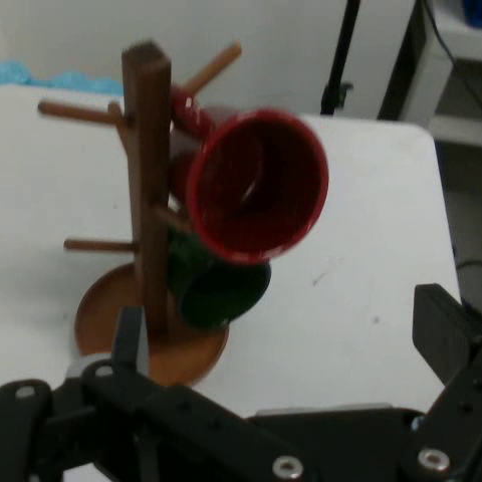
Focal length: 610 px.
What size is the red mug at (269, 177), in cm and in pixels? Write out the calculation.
Real size ≈ 10.5 cm
Endpoints: (170, 175), (327, 179)
Apparent size = √((327 - 170)² + (179 - 175)²) = 157 px
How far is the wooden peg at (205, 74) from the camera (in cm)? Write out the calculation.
Real size ≈ 4.4 cm
Endpoints: (186, 91), (240, 45)
Apparent size = √((240 - 186)² + (91 - 45)²) = 71 px
Depth = focal length · real size / apparent size = 610 · 4.4 / 71 = 37.8 cm
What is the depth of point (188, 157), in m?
0.391
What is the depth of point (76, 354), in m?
0.581
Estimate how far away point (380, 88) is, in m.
1.237
